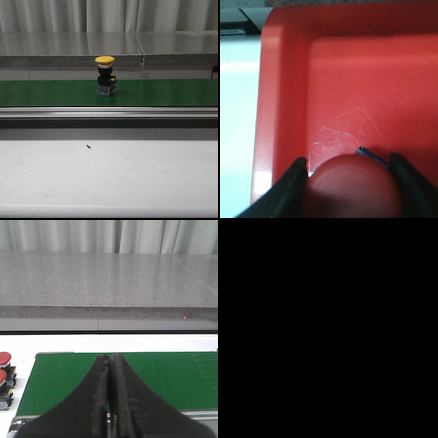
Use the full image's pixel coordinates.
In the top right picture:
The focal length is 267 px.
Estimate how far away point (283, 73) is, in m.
0.17
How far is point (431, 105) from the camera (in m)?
0.18
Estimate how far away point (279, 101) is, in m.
0.16
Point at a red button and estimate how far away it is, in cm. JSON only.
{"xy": [353, 197], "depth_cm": 9.0}
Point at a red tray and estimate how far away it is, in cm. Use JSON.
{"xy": [434, 82], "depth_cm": 18.4}
